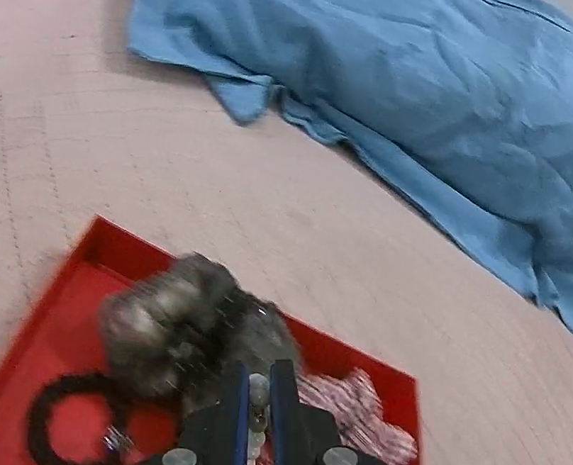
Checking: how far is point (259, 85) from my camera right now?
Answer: Approximately 47.4 centimetres.
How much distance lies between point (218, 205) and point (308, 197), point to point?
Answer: Approximately 11.1 centimetres.
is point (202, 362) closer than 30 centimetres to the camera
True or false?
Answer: True.
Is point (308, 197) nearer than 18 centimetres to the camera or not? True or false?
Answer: False.
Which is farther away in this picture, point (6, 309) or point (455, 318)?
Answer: Point (455, 318).
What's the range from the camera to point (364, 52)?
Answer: Approximately 49.0 centimetres.
